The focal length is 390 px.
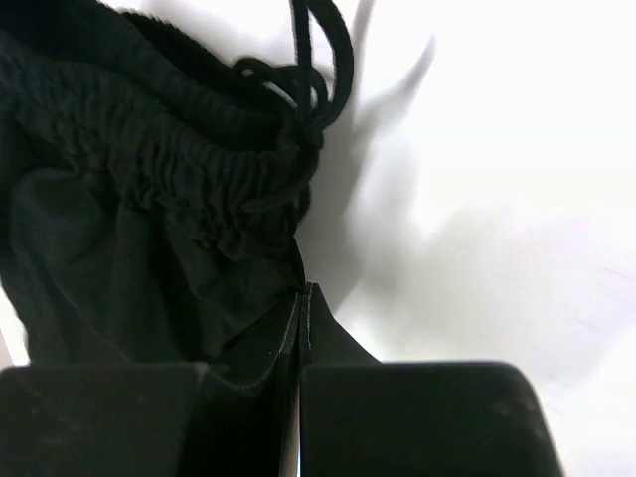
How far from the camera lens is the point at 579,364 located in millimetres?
147

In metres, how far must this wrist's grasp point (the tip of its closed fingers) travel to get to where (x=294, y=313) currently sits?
0.039

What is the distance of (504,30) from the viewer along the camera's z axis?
0.116m

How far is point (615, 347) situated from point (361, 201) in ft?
0.351

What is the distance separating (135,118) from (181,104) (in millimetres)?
18

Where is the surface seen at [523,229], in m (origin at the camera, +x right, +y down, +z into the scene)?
(0.071, -0.004, 0.137)

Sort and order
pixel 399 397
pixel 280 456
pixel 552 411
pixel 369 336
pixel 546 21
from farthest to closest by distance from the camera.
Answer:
1. pixel 369 336
2. pixel 552 411
3. pixel 546 21
4. pixel 280 456
5. pixel 399 397

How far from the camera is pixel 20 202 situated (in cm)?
17.3

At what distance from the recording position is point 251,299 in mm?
155

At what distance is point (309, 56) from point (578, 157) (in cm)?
9.5

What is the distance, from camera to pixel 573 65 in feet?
0.363

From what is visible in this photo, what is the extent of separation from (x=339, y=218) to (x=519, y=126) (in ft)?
0.260

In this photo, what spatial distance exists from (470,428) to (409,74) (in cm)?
12.8

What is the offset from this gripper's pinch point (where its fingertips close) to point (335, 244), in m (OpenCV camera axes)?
(0.012, -0.018, 0.033)

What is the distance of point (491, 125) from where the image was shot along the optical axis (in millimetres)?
128

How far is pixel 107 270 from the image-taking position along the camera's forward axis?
17.5cm

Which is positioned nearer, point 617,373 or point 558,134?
point 558,134

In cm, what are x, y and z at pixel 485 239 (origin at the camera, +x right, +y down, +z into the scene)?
(6.1, -0.1, 14.6)

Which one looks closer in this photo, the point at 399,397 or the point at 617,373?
the point at 399,397

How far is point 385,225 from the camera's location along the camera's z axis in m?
0.164

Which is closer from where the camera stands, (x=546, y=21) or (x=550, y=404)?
(x=546, y=21)

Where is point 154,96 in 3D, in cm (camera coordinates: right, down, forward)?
(-6.5, -5.7, 15.4)

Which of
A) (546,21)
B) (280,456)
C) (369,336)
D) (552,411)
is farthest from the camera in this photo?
(369,336)

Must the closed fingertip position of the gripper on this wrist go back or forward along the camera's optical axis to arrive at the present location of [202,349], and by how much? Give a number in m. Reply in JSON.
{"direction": "forward", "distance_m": 0.028}

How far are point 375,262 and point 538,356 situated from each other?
0.075 meters

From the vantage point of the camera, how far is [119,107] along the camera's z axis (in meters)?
0.149

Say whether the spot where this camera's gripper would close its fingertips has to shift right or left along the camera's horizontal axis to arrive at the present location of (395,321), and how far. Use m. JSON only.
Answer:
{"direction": "right", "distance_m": 0.040}
